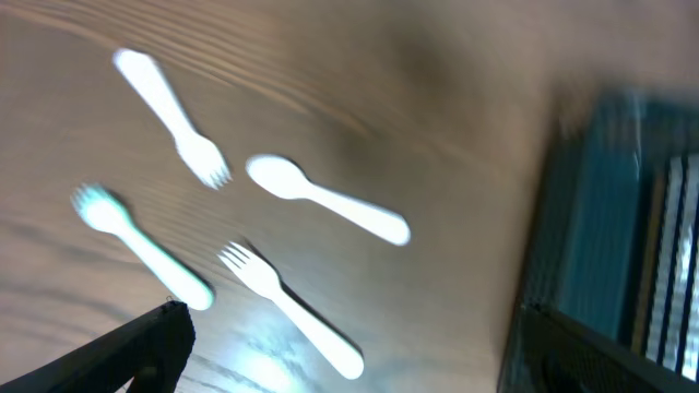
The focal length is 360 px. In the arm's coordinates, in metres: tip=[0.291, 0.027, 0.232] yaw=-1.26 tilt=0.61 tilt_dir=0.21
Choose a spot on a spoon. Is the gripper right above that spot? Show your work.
Spoon: at (326, 201)
Going straight down, the gripper lands at: (331, 271)
Gap right in the image ≈ -0.006 m
Gap up in the image ≈ 0.066 m
Image right, in the arm's axes = (cos(yaw), sin(yaw)) = (cos(-1.26), sin(-1.26)) = (0.306, -0.952)
Image up, in the arm's axes = (-sin(yaw), cos(yaw)) = (0.952, 0.306)
Move = gap right * image right + gap up * image up = -0.006 * (0.306, -0.952) + 0.066 * (0.952, 0.306) = (0.061, 0.026) m
Goal = tip + move = (0.291, 0.027) + (0.061, 0.026) = (0.352, 0.053) m
Distance to move = sqrt(0.061^2 + 0.026^2) = 0.066 m
Lined up (within 0.02 m)? 0.066 >= 0.02, so no
